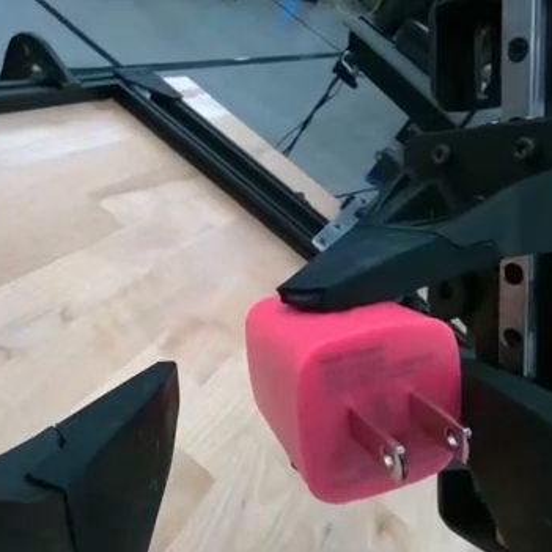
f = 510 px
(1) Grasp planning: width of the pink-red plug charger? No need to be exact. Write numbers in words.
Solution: four centimetres
